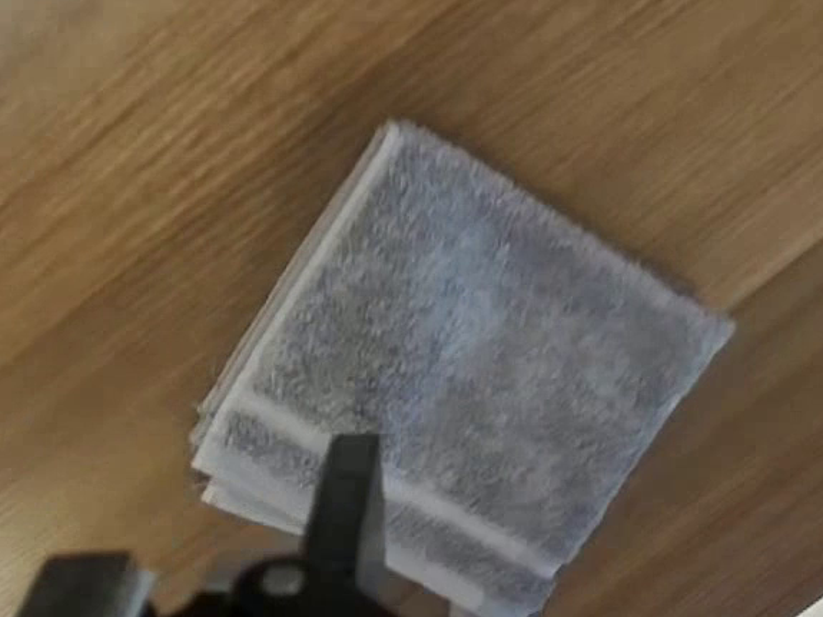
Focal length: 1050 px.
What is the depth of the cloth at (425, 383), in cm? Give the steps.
Physical span ≈ 16.7 cm
Opposite edges: (275, 288), (610, 502)
Apparent span = sqrt((610 - 275)^2 + (502 - 288)^2) = 398 px
Distance = focal length * physical span / apparent span = 1050 * 16.7 / 398 = 44.1 cm
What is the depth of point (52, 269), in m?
0.41
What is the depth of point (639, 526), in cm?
48.4
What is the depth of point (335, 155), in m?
0.41
